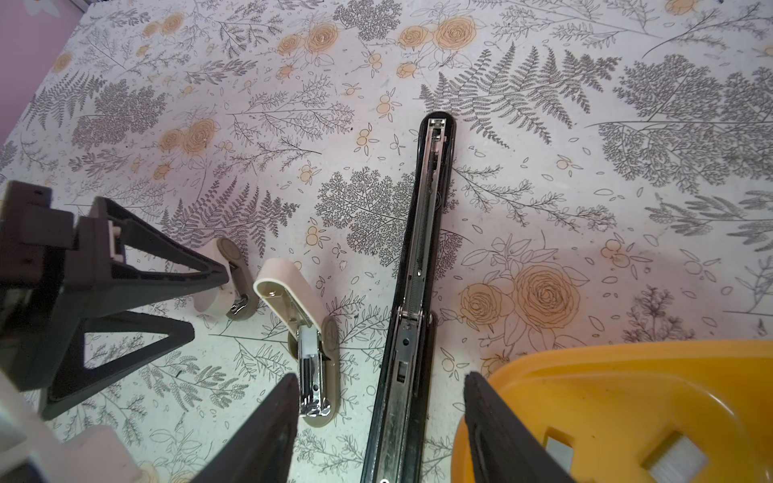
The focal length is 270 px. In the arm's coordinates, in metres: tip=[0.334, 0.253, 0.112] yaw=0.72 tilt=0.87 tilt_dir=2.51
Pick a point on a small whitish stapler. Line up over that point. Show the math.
Small whitish stapler: at (283, 287)
Where the gripper would land: (409, 372)
Gap right in the picture: about -0.069 m
Gap up in the picture: about 0.044 m
Picture right, in the arm's axes = (cos(yaw), sin(yaw)) = (cos(0.72), sin(0.72)) = (0.752, 0.659)
Picture up, in the arm's axes = (-sin(yaw), cos(yaw)) = (-0.659, 0.752)
Move = gap right * picture right + gap up * picture up = -0.069 * (0.752, 0.659) + 0.044 * (-0.659, 0.752) = (-0.081, -0.012) m
Goal = tip + move = (0.334, 0.253) + (-0.081, -0.012) = (0.253, 0.241) m
Distance to move = sqrt((-0.081)^2 + (-0.012)^2) = 0.082 m
Already lined up (within 0.02 m)? 0.082 >= 0.02, so no
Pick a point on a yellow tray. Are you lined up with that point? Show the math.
Yellow tray: at (616, 396)
Where the gripper would land: (409, 372)
Gap right in the picture: about 0.113 m
Gap up in the picture: about -0.011 m
Picture right, in the arm's axes = (cos(yaw), sin(yaw)) = (cos(0.72), sin(0.72)) = (0.752, 0.659)
Picture up, in the arm's axes = (-sin(yaw), cos(yaw)) = (-0.659, 0.752)
Move = gap right * picture right + gap up * picture up = 0.113 * (0.752, 0.659) + (-0.011) * (-0.659, 0.752) = (0.092, 0.066) m
Goal = tip + move = (0.334, 0.253) + (0.092, 0.066) = (0.426, 0.319) m
Distance to move = sqrt(0.092^2 + 0.066^2) = 0.113 m
Lined up (within 0.02 m)? 0.113 >= 0.02, so no
